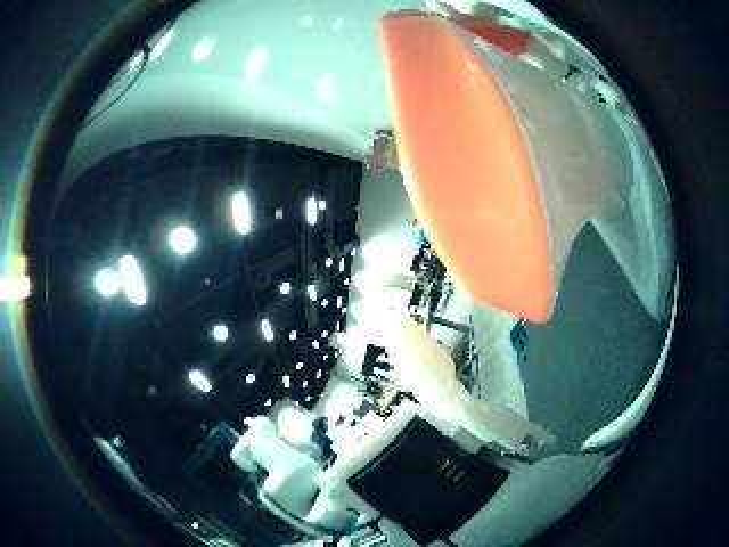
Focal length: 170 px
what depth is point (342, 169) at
16.7 feet

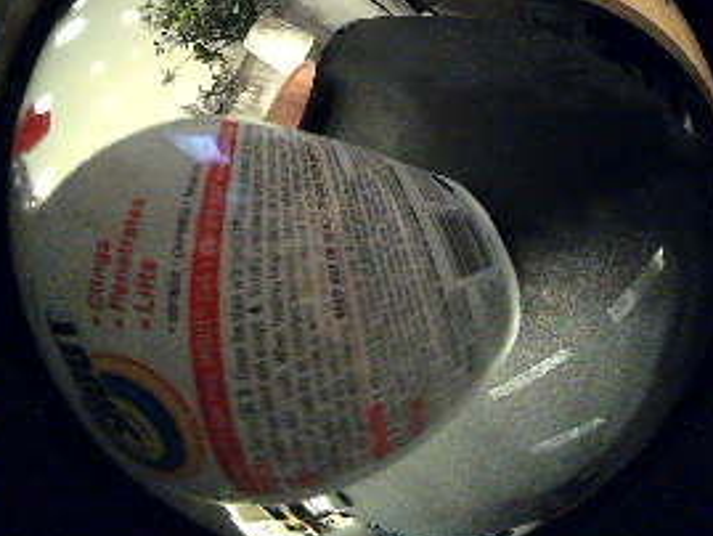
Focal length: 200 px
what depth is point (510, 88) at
0.2 feet

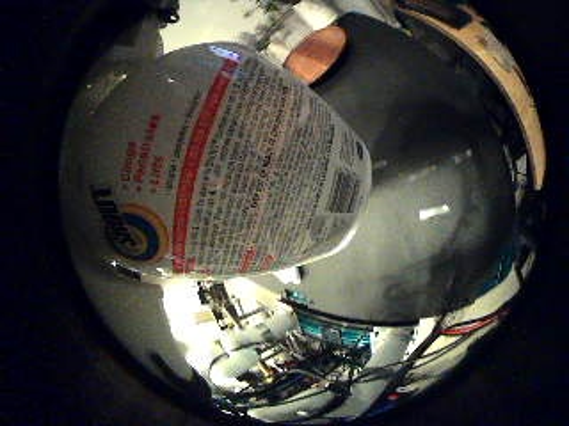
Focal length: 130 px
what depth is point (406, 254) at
0.6 feet

